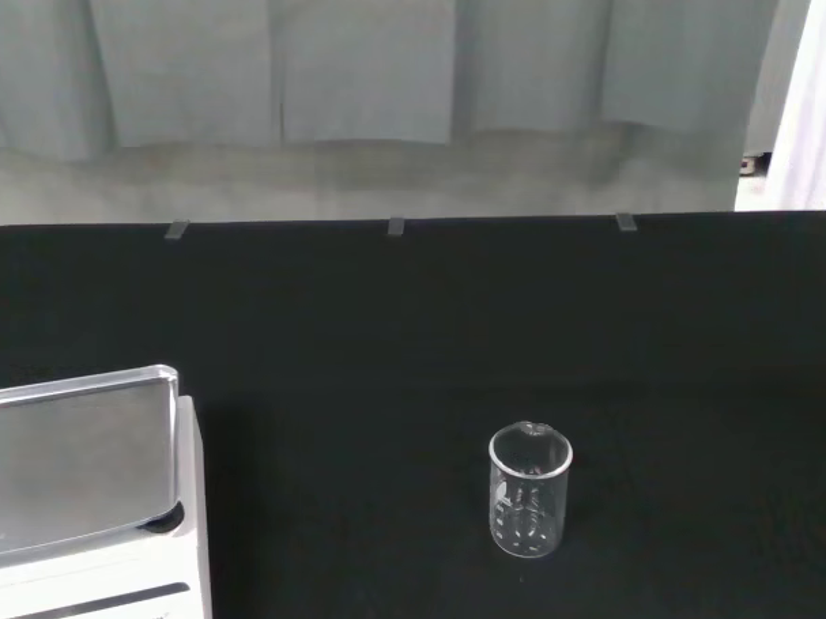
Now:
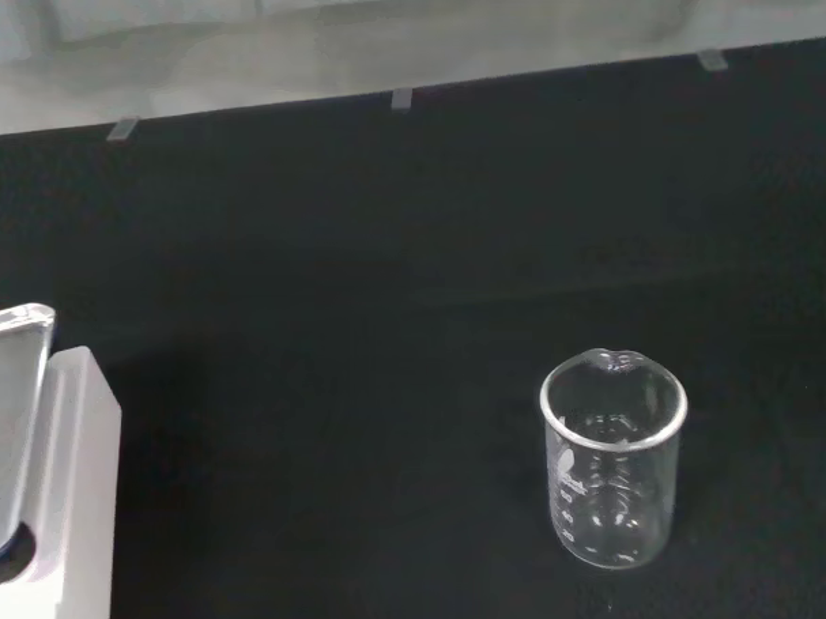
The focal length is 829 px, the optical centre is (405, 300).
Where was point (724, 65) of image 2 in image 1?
[634, 227]
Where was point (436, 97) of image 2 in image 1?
[422, 228]
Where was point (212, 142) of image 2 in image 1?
[251, 247]
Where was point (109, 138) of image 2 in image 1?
[166, 236]
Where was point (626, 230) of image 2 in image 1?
[553, 344]
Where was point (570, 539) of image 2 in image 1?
[500, 537]
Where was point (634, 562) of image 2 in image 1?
[538, 553]
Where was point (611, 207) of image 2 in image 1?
[544, 326]
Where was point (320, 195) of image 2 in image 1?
[336, 297]
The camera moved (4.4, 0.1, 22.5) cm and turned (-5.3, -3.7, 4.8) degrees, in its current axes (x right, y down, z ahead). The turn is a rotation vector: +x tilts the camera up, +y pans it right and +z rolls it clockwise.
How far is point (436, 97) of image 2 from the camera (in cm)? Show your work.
Same point in image 1: (422, 228)
Lens distortion: small
Without the rotation = (422, 228) rotated by (5.3, 3.7, -4.8) degrees = (467, 146)
Shift in y = 146 - 97 = 49 px
Pixels from centre = 146 - 300 = -154 px
Depth = (focal length * move down - pixels from centre * move ahead) / shift = (829 * 0.1 - (-154) * 22.5) / 49 = (82.9 - (-3465)) / 49 = 3547.9 / 49 = 72.4 cm
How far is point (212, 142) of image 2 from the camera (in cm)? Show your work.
Same point in image 1: (251, 247)
Lens distortion: small
Without the rotation = (251, 247) rotated by (5.3, 3.7, -4.8) degrees = (297, 181)
Shift in x = 297 - 212 = 85 px
Pixels from centre = 297 - 405 = -108 px
Depth = (focal length * move right - pixels from centre * move ahead) / shift = (829 * 4.4 - (-108) * 22.5) / 85 = (3647.6 - (-2430)) / 85 = 6077.6 / 85 = 71.5 cm
